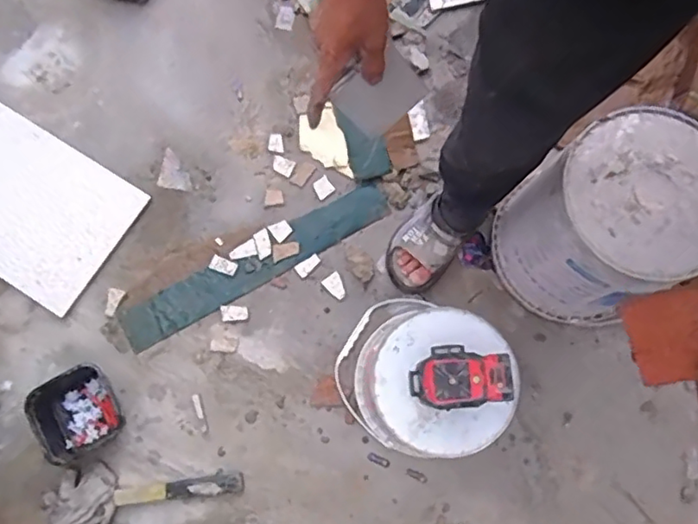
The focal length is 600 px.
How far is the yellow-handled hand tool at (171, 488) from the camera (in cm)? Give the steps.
Edge pixels: (113, 499), (243, 479)
Physical size across the line of sight ~ 25.1 cm
Size in pixels = sqrt((243 - 113)**2 + (499 - 479)**2) = 132 px
Distance = focal length * physical size / size in pixels = 600 * 25.1 / 132 = 114.1 cm
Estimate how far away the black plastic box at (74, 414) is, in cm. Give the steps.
Edge pixels: (34, 435), (114, 393)
Physical size across the line of sight ~ 17.5 cm
Size in pixels = sqrt((114 - 34)**2 + (435 - 393)**2) = 90 px
Distance = focal length * physical size / size in pixels = 600 * 17.5 / 90 = 116.7 cm
